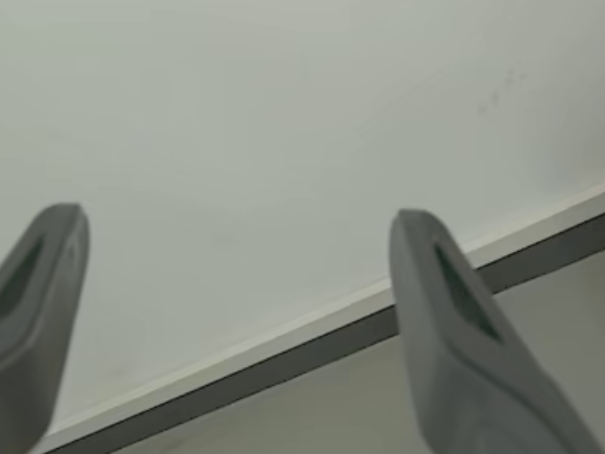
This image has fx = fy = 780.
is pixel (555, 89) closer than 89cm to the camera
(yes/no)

Yes

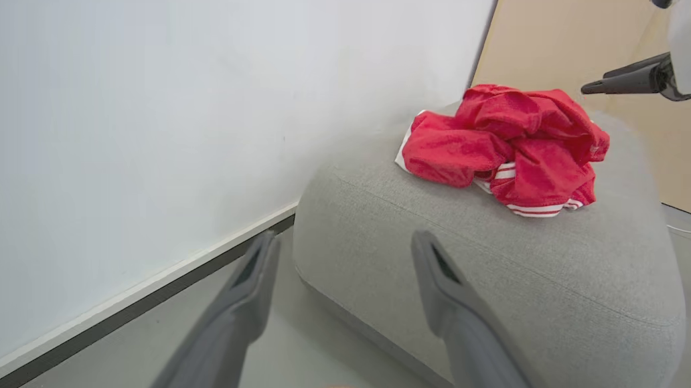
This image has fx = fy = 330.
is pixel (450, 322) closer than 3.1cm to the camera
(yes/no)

No

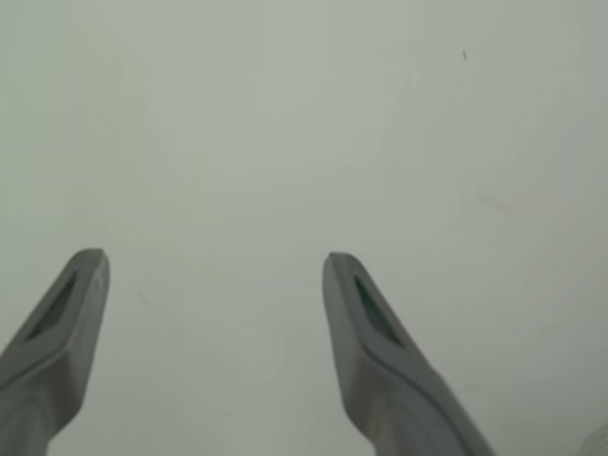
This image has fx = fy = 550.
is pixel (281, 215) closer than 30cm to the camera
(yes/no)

No

